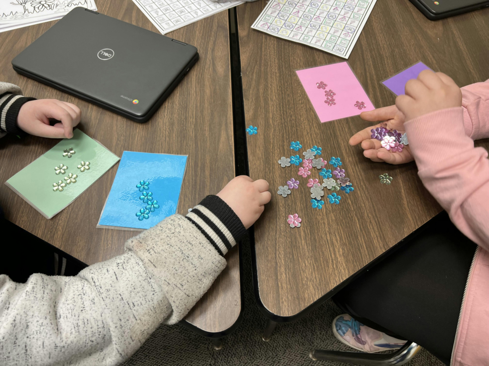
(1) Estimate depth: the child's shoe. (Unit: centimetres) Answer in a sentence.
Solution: In this image, the depth of the child's shoe is roughly 96.2 centimeters.
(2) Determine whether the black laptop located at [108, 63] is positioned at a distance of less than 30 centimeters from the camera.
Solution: no
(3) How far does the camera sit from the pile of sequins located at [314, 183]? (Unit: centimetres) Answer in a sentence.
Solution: The pile of sequins located at [314, 183] appears at a camera distance of 58.1 centimeters.
